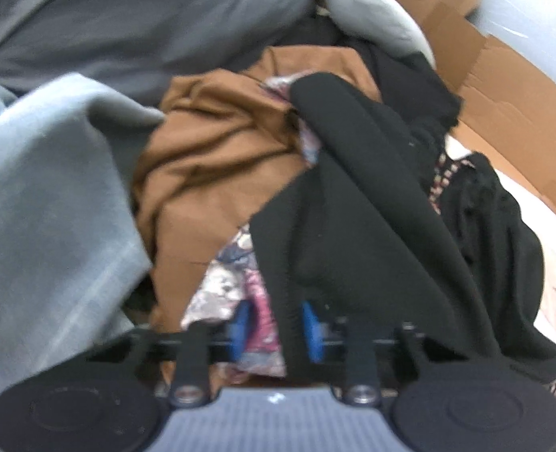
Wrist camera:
[request] Which has the larger distance to the camera, the point at (248, 155) or the point at (206, 392)?
[1] the point at (206, 392)
[2] the point at (248, 155)
[reply] 2
[request] distance camera the point at (25, 194)
[1] 0.056 m
[2] 0.120 m
[3] 0.012 m
[4] 0.026 m
[reply] 2
[request] how far away is the point at (112, 146) from the camera in this shot
[1] 0.094 m
[2] 0.181 m
[3] 0.347 m
[reply] 2
[request] 0.03 m — is the point at (85, 356) closer than that to the camera?
[1] No
[2] Yes
[reply] 1
[request] what is distance of the point at (232, 137) to the camera
[1] 0.230 m
[2] 0.113 m
[3] 0.056 m
[reply] 1
[request] distance from camera to the point at (477, 39)?
[1] 0.166 m
[2] 0.442 m
[3] 0.271 m
[4] 0.102 m
[reply] 2
[request] How far is the point at (25, 194) to the point at (248, 155)?
[1] 0.163 m
[2] 0.094 m
[3] 0.032 m
[4] 0.054 m
[reply] 1
[request] Using depth, how far is the point at (477, 39) from the point at (85, 356)?
[1] 0.252 m
[2] 0.768 m
[3] 0.440 m
[reply] 2
